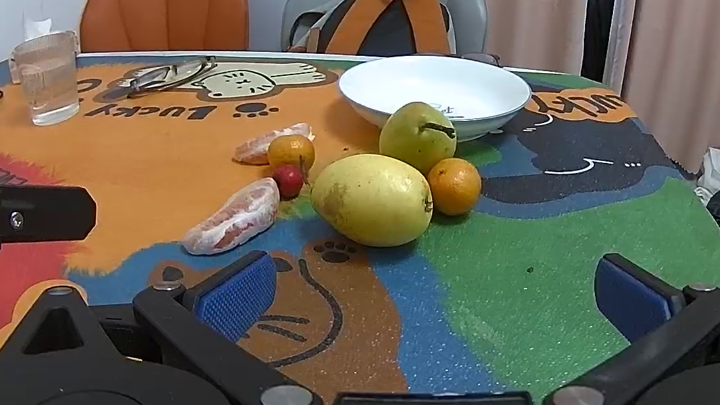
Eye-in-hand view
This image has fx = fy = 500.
If this image were shown on a transparent display and viewed from its front, is the small red fruit at column 288, row 179 to the left or right of the green pear?

Left

If the photo is revealed on screen with a downward wipe, which of the large yellow fruit at column 373, row 197 or the green pear shows up first?

The green pear

If you had to point to where the white bowl at column 480, row 98 isn't, would you point left or right of centre?

Left

Sharing only one half of the picture, right or left, which half would mostly show the white bowl at column 480, row 98?

Right

Along the image's horizontal, which way should someone push the green pear to move it toward the small red fruit at column 288, row 179, right or left?

Left

